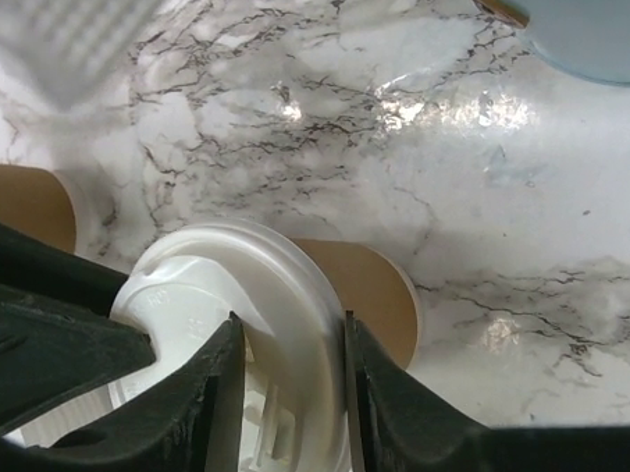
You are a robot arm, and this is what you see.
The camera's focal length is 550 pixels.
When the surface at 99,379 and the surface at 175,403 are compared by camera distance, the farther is the surface at 99,379.
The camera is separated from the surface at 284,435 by 14.5 centimeters.
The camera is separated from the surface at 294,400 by 14.5 centimeters.
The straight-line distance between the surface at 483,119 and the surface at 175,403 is 15.9 centimeters.
